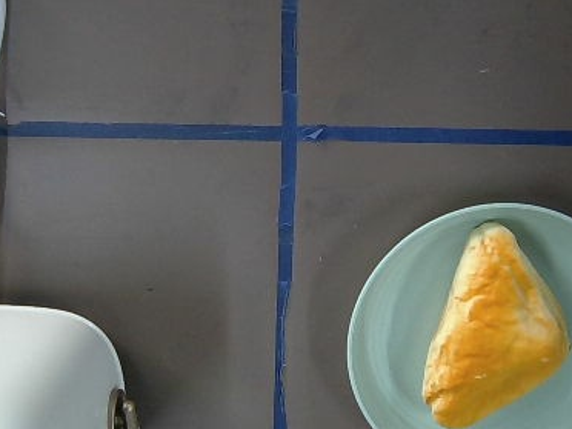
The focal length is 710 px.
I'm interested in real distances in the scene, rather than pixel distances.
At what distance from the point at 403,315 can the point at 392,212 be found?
0.072m

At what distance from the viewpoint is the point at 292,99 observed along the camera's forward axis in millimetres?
468

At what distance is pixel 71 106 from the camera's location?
1.535 feet

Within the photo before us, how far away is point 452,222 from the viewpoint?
46.9 centimetres

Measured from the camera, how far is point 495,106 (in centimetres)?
47.1

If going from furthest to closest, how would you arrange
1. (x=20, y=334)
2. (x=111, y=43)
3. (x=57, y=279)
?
(x=57, y=279)
(x=111, y=43)
(x=20, y=334)

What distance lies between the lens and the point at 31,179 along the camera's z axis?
0.477 m

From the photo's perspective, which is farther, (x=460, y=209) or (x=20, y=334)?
(x=460, y=209)

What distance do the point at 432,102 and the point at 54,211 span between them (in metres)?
0.262

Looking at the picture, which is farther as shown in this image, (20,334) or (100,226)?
(100,226)

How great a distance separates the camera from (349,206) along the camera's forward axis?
0.483 metres

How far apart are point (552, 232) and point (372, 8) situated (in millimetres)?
189

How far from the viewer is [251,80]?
1.529 feet

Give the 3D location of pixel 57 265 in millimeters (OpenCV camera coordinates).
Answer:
(-156, 35, 488)

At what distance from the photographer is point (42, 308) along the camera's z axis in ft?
1.550

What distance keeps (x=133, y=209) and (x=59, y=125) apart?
2.85 inches

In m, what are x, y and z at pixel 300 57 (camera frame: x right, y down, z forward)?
(0.009, -0.101, 0.463)

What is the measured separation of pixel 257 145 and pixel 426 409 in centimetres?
22.2

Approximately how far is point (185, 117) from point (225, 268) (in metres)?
0.105

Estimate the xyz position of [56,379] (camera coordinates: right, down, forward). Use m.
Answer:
(-0.129, 0.092, 0.399)

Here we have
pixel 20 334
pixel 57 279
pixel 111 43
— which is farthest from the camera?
pixel 57 279

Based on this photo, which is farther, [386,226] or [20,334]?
[386,226]

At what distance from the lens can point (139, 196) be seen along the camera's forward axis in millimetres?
480
